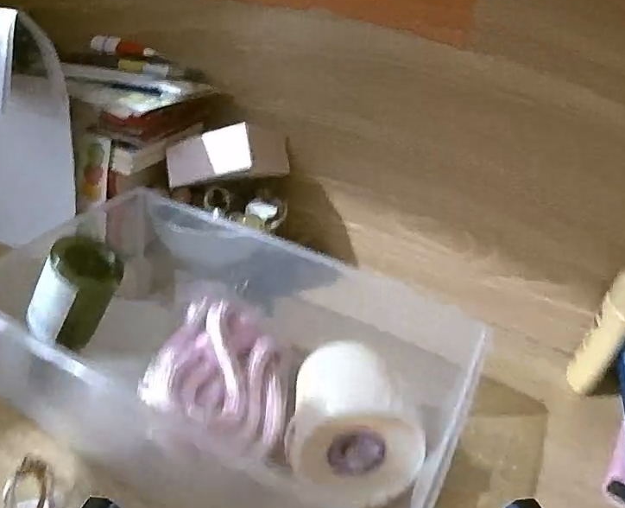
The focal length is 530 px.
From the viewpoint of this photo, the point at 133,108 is 34.4 cm away.
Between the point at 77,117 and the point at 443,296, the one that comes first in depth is the point at 77,117.
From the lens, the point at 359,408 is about 22.7 cm away.
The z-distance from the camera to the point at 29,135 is 36.3 cm.
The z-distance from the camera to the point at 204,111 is 42.6 cm.
